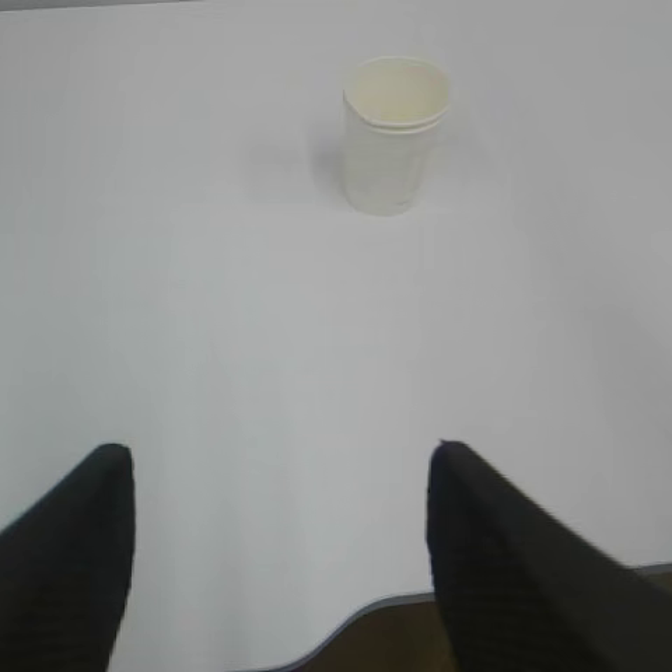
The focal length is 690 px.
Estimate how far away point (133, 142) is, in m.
0.540
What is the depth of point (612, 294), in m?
0.445
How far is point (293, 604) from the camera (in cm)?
33.1
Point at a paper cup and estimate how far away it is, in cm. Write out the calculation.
Location: (395, 97)
Edge pixels: (394, 213), (397, 58)
Span in the image = √((397 − 394)² + (213 − 58)²) = 155 px
Real span ≈ 10.3 cm
Depth = focal length × real span ÷ span in the image = 690 × 10.3 ÷ 155 = 45.9 cm
